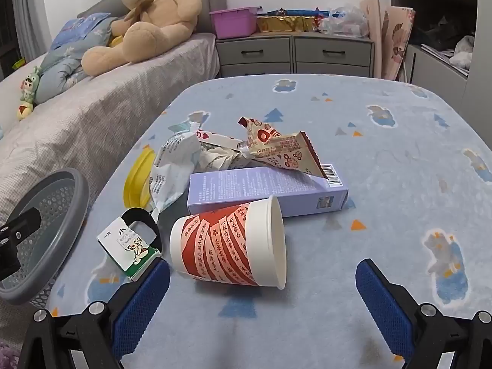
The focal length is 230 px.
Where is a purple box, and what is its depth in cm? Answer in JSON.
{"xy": [263, 191], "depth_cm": 21.0}
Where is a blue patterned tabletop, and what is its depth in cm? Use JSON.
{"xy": [395, 176], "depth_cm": 26.1}
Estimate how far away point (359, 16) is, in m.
0.940
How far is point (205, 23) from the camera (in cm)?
115.4
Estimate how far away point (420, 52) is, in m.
0.806
